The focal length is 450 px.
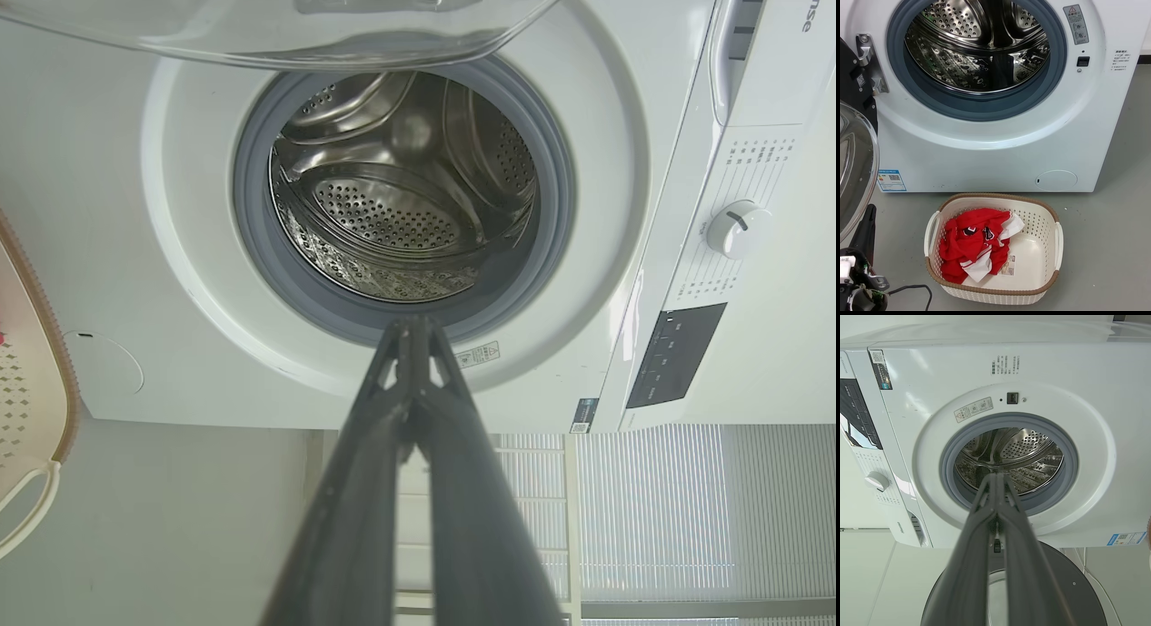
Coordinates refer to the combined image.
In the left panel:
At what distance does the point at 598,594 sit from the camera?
71.67 inches

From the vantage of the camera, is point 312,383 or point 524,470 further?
point 524,470

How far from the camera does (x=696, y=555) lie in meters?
1.682

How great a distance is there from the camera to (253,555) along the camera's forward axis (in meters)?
1.273

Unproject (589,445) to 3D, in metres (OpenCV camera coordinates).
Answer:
(0.736, 0.576, 1.931)

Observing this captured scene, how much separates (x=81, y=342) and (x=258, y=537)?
0.980 meters

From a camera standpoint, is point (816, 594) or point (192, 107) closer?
point (192, 107)

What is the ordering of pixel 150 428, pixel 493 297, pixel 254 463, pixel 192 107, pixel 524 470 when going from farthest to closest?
1. pixel 524 470
2. pixel 254 463
3. pixel 150 428
4. pixel 493 297
5. pixel 192 107

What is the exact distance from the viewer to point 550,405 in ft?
1.896

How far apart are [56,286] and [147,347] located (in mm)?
119

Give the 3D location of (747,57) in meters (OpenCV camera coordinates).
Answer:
(0.274, -0.214, 0.355)

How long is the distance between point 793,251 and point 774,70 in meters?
0.211

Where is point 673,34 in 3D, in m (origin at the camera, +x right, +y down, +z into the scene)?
(0.205, -0.224, 0.346)

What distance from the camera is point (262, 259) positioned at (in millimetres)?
494

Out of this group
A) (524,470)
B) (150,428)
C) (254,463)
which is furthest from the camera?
(524,470)

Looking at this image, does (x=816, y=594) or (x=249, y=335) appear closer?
(x=249, y=335)

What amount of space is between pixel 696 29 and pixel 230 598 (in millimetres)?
1422

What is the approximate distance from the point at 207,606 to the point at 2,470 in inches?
31.42

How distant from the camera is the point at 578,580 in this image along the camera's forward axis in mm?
1803

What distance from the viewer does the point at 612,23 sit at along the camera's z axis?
1.125 feet

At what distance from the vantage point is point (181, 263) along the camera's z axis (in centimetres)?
49.0

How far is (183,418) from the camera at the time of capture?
62.6 centimetres

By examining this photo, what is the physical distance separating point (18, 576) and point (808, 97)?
101.8 cm
